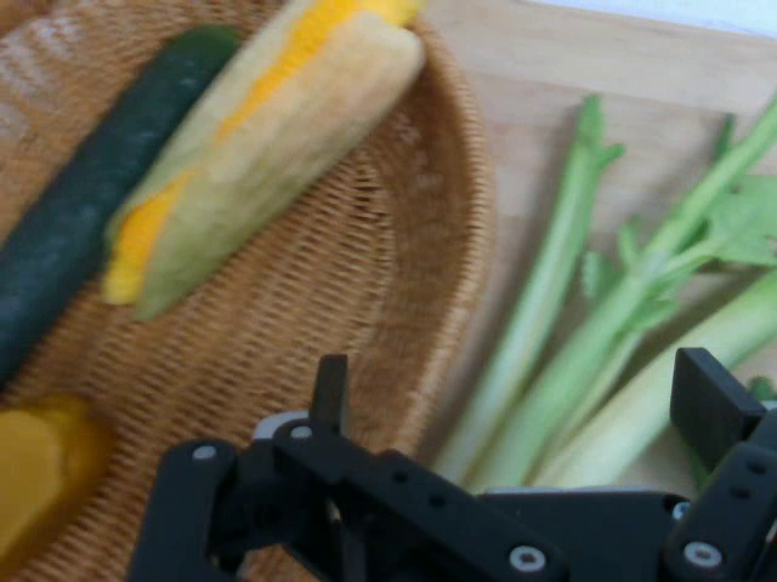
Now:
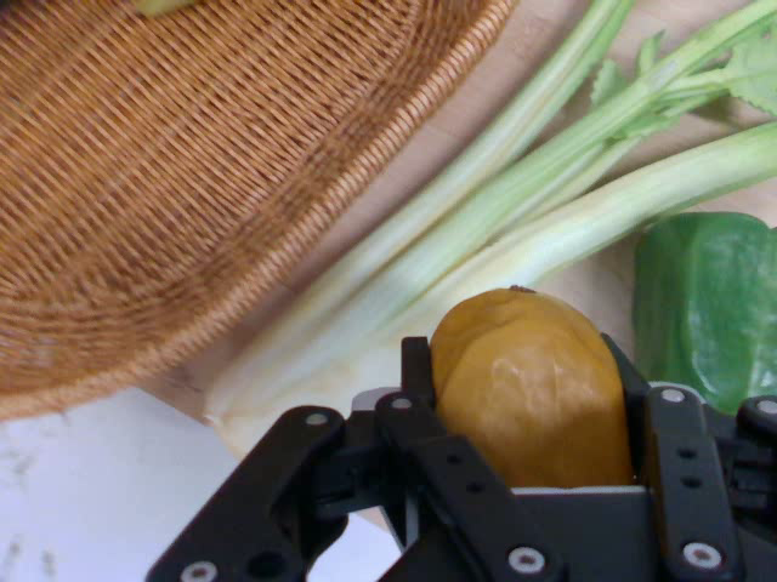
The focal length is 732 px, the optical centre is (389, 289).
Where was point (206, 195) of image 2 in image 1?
hidden
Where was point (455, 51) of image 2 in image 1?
[449, 320]
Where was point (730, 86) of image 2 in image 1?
[718, 254]
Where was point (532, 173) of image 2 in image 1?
[553, 390]
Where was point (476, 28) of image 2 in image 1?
[462, 292]
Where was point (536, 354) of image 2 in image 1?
out of view
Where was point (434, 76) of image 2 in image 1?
[435, 351]
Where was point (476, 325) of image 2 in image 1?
out of view
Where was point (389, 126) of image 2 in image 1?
[406, 413]
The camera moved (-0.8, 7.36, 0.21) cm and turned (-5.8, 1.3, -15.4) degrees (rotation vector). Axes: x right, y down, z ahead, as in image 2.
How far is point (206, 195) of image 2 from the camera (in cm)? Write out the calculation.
Same point in image 1: hidden, so can't triangulate
Estimated depth: about 32.4 cm
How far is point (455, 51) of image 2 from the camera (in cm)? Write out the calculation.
Same point in image 1: (449, 320)
Lens distortion: small
Corrected for the turn = (449, 320) rotated by (5.8, -1.3, 15.4) degrees = (432, 259)
Shift in y = 259 - 51 = 208 px
Pixels from centre = 259 - 289 = -30 px
Depth = (focal length * move down - pixels from centre * move ahead) / shift = (732 * 7.36 - (-30) * 0.21) / 208 = (5387.52 - (-6.3)) / 208 = 5393.82 / 208 = 25.9 cm
